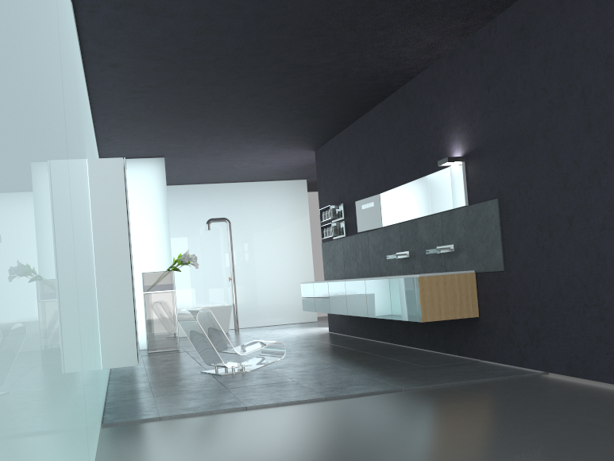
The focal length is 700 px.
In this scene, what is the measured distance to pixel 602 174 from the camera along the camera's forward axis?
6.22 m

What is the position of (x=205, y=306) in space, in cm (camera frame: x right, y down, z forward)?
(-255, 190, 1753)

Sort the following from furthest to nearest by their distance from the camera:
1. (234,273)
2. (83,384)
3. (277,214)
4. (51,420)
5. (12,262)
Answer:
(277,214), (234,273), (83,384), (51,420), (12,262)

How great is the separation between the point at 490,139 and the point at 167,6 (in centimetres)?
376

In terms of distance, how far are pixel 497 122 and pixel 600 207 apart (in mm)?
1914

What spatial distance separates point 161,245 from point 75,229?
31.0ft

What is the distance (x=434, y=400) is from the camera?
6.20m

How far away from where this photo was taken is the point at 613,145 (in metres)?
6.07

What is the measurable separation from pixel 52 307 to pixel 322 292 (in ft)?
31.7

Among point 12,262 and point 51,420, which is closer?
point 12,262

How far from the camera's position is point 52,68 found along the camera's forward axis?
11.8ft

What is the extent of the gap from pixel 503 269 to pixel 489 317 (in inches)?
26.9

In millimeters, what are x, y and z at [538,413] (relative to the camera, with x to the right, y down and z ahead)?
(1757, 1389, 5334)

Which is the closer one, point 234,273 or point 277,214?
point 234,273

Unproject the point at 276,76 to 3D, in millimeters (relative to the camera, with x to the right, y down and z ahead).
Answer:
(-406, -1994, 9256)

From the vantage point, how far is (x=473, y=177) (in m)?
8.42

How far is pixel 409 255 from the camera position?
1029cm

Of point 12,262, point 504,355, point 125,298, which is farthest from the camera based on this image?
point 504,355

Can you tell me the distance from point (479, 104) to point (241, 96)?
11.4 feet

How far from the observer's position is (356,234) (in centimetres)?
1252

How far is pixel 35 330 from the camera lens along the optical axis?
2108 millimetres

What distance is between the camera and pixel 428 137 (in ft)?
31.3

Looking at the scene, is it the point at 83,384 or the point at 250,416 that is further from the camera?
the point at 250,416
